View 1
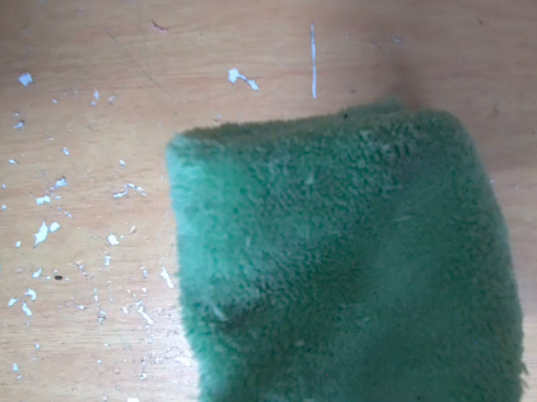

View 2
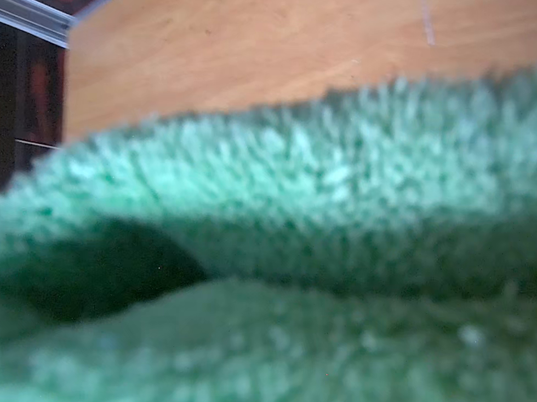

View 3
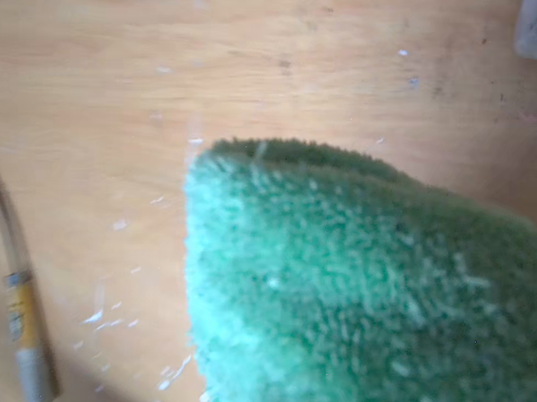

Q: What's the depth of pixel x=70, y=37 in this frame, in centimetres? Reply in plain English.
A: 36.1 cm, roughly.
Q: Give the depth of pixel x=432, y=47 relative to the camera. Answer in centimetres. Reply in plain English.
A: 16.8 cm, roughly.
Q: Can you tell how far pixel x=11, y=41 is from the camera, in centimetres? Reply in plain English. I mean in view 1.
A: I'd estimate 24.0 cm.
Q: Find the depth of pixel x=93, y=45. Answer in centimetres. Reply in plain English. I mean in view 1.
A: The depth is 22.5 cm.
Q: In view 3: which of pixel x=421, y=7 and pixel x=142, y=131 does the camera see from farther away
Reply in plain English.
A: Looks like pixel x=142, y=131.
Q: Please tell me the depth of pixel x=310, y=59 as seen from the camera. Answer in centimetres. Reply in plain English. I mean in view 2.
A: 32.1 cm from the camera.
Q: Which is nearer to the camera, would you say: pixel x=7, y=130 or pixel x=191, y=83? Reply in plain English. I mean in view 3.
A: Pixel x=191, y=83 is the nearer one.
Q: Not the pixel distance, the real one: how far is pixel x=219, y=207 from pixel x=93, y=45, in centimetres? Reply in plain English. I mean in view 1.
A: I'd say 17.7 cm.
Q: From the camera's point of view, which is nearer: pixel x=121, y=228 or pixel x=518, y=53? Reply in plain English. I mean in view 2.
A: pixel x=121, y=228
